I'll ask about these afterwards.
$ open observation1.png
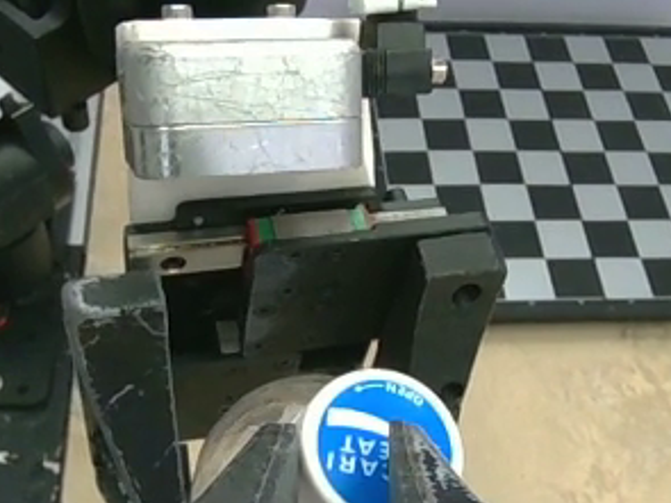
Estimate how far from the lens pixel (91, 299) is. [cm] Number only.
19.2
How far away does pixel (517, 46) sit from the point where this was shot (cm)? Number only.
79.0
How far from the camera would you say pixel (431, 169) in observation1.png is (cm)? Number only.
68.7
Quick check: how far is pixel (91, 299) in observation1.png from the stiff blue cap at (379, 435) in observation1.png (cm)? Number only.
7.6
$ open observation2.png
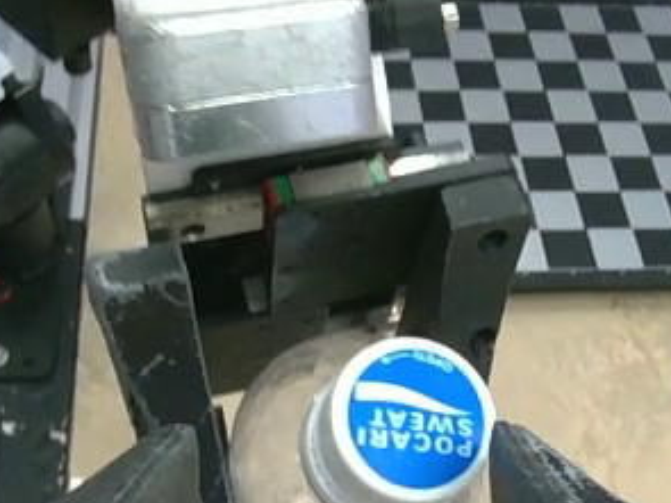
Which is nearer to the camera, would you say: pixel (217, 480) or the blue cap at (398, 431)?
blue cap at (398, 431)
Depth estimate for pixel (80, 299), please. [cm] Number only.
60.6
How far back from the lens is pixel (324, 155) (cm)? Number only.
21.4
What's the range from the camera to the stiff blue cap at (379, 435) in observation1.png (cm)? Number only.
15.0
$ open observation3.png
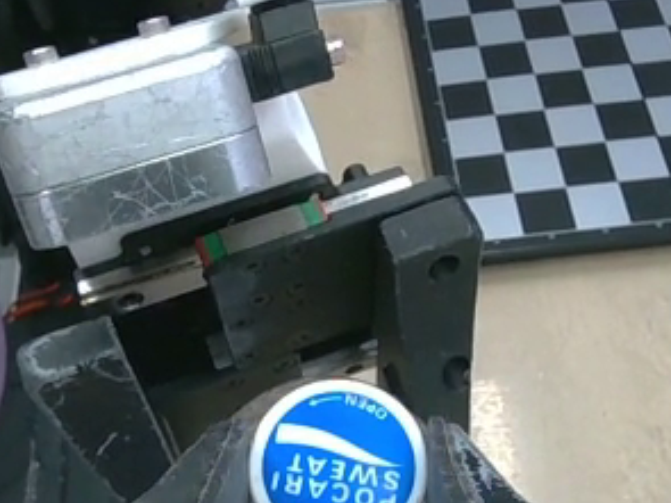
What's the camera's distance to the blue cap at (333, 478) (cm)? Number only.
13.5
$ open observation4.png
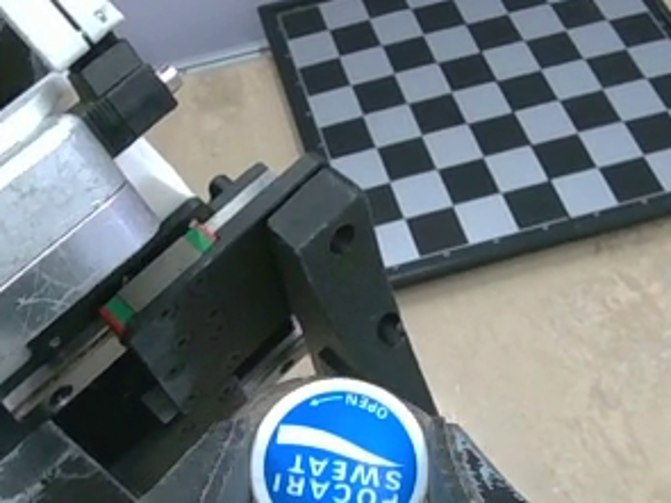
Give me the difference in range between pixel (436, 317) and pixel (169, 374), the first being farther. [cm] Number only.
39.0
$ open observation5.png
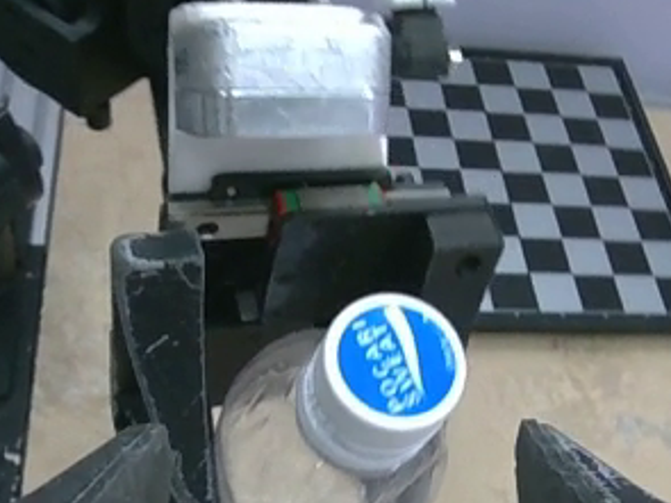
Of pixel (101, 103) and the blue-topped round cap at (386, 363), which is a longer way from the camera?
pixel (101, 103)
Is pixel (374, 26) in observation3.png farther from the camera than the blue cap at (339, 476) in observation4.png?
yep
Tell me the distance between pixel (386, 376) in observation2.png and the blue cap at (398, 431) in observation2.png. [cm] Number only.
1.0
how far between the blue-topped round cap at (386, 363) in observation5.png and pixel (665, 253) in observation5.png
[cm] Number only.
61.3
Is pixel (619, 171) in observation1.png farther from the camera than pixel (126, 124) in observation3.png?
yep
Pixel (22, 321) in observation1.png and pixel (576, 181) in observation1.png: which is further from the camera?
pixel (576, 181) in observation1.png
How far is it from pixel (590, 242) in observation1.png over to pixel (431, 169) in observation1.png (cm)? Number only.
13.0
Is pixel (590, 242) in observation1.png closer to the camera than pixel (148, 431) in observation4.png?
nope
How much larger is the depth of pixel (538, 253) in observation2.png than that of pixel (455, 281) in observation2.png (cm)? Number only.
42.3
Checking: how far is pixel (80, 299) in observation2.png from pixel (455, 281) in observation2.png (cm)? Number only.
43.8
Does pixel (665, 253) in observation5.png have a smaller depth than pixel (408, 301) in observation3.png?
nope
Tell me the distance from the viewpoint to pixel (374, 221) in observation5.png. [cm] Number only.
24.4
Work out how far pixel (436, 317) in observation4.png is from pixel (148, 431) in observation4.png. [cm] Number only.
38.6
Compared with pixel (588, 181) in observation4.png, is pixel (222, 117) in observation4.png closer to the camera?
nope
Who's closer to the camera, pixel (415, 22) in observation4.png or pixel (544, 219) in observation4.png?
pixel (544, 219) in observation4.png
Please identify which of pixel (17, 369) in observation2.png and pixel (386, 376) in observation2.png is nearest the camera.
pixel (386, 376) in observation2.png
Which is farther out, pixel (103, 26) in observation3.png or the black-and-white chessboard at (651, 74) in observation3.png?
black-and-white chessboard at (651, 74) in observation3.png
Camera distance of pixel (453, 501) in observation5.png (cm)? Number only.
58.3
